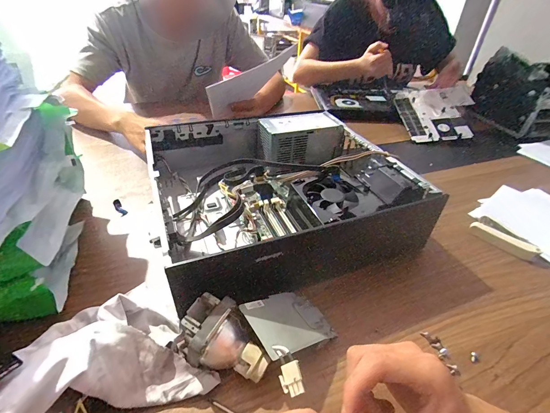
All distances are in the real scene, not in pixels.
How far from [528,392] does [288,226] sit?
0.325 m

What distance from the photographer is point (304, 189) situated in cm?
42.8

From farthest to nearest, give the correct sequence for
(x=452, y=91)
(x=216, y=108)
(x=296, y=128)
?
(x=452, y=91)
(x=216, y=108)
(x=296, y=128)

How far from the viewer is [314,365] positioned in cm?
30.1

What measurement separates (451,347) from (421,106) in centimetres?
71.6

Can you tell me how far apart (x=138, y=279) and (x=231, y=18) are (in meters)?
0.825

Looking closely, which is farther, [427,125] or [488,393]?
[427,125]

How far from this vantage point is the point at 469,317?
0.368 meters

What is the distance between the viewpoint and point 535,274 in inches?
16.81

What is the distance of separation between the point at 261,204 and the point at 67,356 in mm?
309

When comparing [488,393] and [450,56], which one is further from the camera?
[450,56]

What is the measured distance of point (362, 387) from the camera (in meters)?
0.201

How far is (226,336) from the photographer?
283 millimetres

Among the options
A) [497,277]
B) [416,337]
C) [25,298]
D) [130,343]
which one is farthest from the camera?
[497,277]

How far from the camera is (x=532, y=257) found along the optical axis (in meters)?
0.441

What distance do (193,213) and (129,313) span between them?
7.60 inches

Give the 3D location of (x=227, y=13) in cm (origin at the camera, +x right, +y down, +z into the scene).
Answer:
(-14.0, -57.0, 86.2)

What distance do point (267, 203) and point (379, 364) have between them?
0.999 ft

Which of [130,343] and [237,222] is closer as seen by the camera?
[130,343]

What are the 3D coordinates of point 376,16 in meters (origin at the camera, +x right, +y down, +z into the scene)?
(0.355, -0.665, 1.022)

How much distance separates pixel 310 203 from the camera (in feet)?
1.312

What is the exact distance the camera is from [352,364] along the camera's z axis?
218 millimetres

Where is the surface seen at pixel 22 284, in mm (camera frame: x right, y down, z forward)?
(-263, 81, 303)
